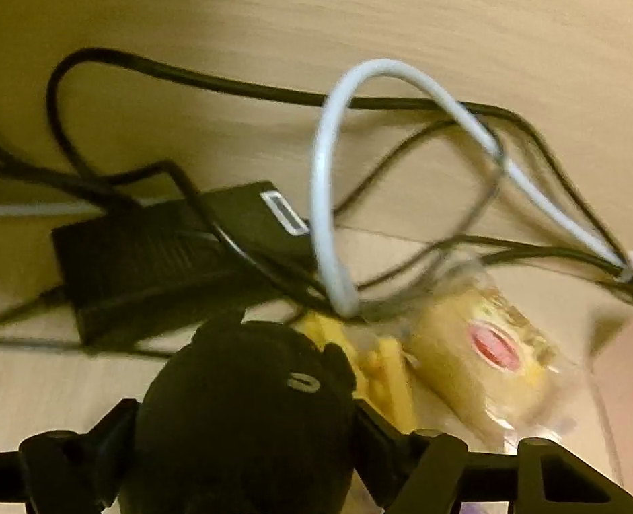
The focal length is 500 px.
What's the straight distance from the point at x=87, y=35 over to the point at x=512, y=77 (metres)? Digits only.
0.199
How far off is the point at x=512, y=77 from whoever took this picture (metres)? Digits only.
0.220
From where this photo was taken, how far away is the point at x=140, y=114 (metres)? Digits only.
0.232
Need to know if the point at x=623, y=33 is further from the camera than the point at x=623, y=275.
Nope
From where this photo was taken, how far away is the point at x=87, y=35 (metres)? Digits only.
0.200
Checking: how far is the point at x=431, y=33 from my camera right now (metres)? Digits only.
0.206
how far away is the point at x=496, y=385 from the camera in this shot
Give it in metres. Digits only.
0.200
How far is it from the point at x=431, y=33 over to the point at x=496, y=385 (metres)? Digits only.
0.153
